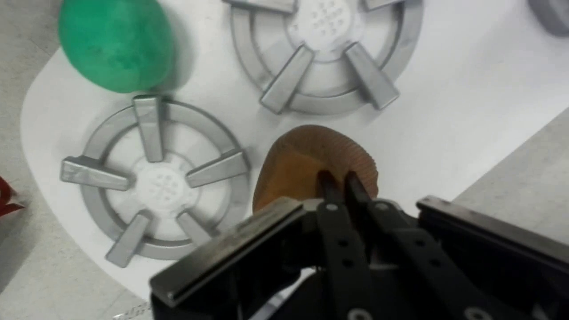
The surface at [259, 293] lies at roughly one hundred seven millimetres from the camera.
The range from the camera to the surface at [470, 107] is two hundred forty-five millimetres.
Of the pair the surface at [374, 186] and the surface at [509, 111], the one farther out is the surface at [509, 111].
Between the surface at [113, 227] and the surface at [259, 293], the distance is two hundred four millimetres.
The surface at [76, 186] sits two hundred sixty-three millimetres from the camera.
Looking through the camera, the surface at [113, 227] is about two hundred sixty-three millimetres away.
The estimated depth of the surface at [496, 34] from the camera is two hundred thirty-two millimetres.
